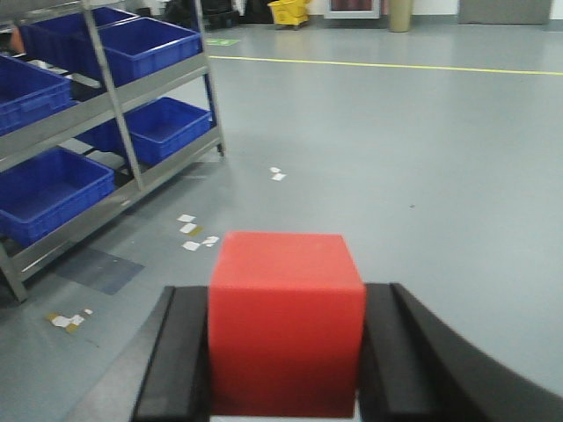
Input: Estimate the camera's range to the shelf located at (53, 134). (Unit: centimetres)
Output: Around 157.3 cm.
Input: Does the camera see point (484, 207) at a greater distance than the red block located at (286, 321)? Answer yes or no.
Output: yes
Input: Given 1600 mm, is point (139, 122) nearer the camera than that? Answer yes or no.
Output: no
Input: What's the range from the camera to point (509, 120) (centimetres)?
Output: 245.5 cm from the camera.
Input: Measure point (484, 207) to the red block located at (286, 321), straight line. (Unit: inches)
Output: Around 73.8 in.
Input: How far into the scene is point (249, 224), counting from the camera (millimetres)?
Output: The depth is 1860 mm.
